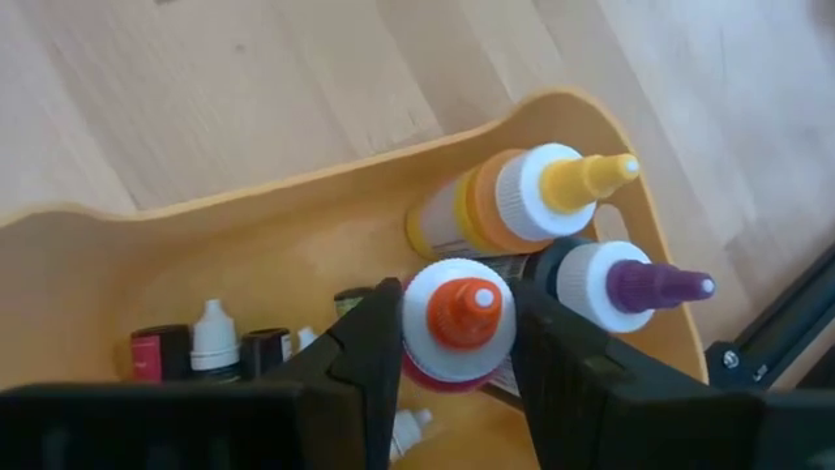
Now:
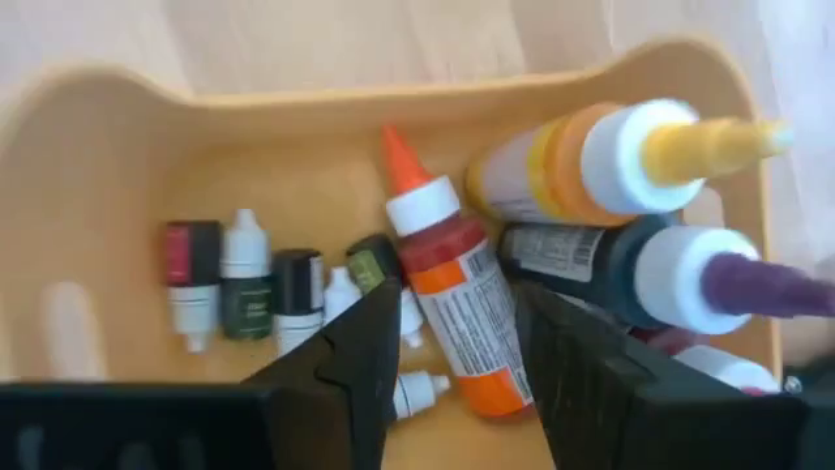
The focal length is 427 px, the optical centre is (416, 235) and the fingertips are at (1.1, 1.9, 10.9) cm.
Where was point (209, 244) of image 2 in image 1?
[177, 343]
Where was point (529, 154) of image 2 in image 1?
[453, 203]
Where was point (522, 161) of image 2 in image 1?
[449, 209]
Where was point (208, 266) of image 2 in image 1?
[178, 365]
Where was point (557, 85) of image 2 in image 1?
[466, 141]
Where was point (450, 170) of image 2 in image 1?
[392, 227]
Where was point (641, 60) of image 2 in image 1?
[528, 112]
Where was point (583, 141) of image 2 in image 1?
[495, 186]
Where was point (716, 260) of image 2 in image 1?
[614, 268]
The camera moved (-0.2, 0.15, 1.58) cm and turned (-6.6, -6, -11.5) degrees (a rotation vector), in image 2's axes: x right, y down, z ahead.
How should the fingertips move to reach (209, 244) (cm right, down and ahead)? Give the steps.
Same point in image 1: (177, 343)
Lens distortion: small, but the point shifts too little to triangulate reliably
Estimated depth: about 14.8 cm
Right of the camera = (x - centre x) * depth / focal length = (209 - 416) * 14.8 / 427 = -7.2 cm
Down from the camera = (y - centre y) * depth / focal length = (244 - 235) * 14.8 / 427 = 0.3 cm
From the fingertips = (right, down, depth) - fingertips = (-7.2, 0.3, 14.8) - (1.1, 1.9, 10.9) = (-8.3, -1.6, 3.9) cm
Between the fingers? no
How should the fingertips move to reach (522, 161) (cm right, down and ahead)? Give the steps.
Same point in image 1: (449, 209)
Lens distortion: small
With the camera's turn undone = (449, 209) rotated by (6.6, 6, 11.5) degrees = (505, 171)
Parallax in x = 505 - 522 = -17 px
Pixels from centre = 505 - 416 = 89 px
Depth = (focal length * move right - pixels from centre * move ahead) / parallax = (427 * (-0.2) - 89 * 1.58) / (-17) = (-85.4 - 140.62) / (-17) = -226.02 / (-17) = 13.3 cm
Right of the camera = (x - centre x) * depth / focal length = (522 - 416) * 13.3 / 427 = 3.3 cm
Down from the camera = (y - centre y) * depth / focal length = (161 - 235) * 13.3 / 427 = -2.3 cm
From the fingertips = (right, down, depth) - fingertips = (3.3, -2.3, 13.3) - (1.1, 1.9, 10.9) = (2.2, -4.2, 2.4) cm
Between the fingers? no
